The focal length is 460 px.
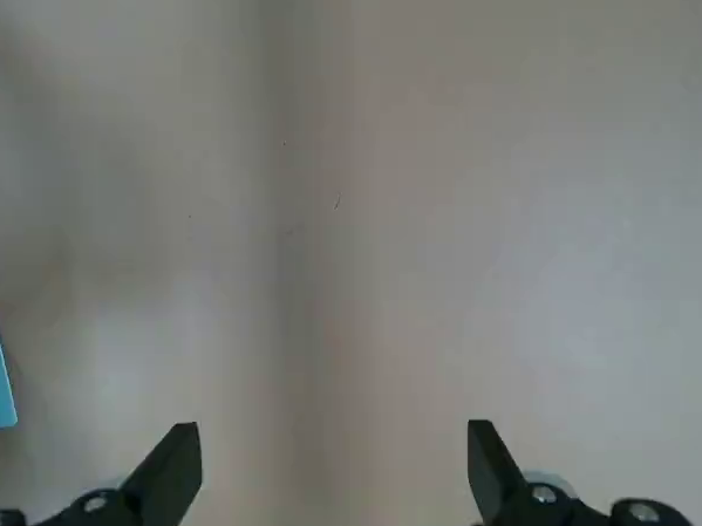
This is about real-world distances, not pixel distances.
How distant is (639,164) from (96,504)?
633 mm

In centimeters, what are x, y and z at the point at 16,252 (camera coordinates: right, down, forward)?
(-44.6, -1.4, 61.3)

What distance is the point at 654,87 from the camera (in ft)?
1.74

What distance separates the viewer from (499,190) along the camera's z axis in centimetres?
56.5

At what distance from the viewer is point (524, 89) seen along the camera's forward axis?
54.1 centimetres

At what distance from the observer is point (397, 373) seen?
61.5 cm

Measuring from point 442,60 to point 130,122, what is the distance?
394 mm

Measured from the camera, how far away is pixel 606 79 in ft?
1.75

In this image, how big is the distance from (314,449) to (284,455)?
0.04 meters

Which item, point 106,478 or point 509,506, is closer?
point 509,506

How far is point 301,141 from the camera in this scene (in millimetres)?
567

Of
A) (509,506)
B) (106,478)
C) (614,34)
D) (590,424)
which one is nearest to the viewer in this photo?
(509,506)

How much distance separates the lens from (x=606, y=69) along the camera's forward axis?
1.741 ft

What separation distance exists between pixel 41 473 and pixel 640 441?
2.796 ft

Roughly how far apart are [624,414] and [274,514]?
513mm

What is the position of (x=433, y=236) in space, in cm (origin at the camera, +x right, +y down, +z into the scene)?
(10.5, -3.5, 58.0)

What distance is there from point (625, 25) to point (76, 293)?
76.8cm

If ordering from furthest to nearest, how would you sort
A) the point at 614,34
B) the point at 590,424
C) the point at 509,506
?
the point at 590,424 → the point at 614,34 → the point at 509,506

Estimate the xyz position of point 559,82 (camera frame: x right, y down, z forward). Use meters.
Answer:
(0.251, -0.218, 0.537)

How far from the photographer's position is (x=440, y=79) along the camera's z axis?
0.55m

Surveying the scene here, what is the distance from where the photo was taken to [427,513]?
2.117 ft
